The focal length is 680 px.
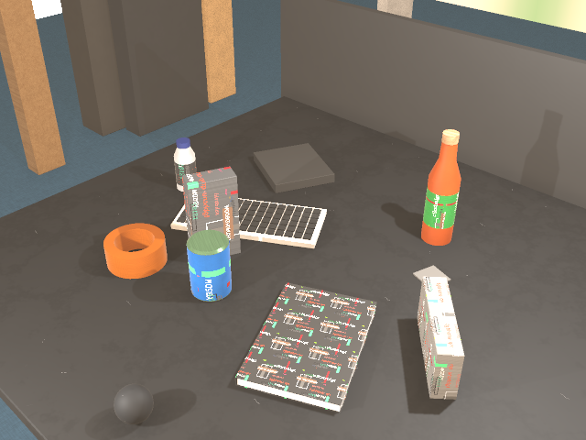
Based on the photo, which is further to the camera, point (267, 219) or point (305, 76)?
point (305, 76)

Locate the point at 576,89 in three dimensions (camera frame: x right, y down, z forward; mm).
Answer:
(564, -260, 1374)

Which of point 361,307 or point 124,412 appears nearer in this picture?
point 124,412

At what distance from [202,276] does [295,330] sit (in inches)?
7.38

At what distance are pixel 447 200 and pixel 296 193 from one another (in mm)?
361

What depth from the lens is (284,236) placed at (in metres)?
1.349

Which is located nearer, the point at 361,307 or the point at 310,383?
the point at 310,383

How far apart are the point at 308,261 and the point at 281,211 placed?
0.162m

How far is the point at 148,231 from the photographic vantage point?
51.41 inches

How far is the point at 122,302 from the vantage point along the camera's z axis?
120.3cm

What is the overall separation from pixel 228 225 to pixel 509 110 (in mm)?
676

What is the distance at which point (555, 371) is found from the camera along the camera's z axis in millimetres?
1072

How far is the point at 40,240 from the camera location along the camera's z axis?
136.0 centimetres

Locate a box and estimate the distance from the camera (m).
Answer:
[293, 168], 1.566 m

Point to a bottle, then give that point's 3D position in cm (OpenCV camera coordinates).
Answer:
(183, 160), at (-23.9, -12.9, 147.6)

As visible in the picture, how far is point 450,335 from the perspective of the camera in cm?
100.5

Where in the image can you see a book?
[309,346]

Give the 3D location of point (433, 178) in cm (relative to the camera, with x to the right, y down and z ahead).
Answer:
(26.4, -7.8, 128.5)

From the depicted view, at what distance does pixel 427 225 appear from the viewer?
1.340 meters

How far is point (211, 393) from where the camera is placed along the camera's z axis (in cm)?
102.7
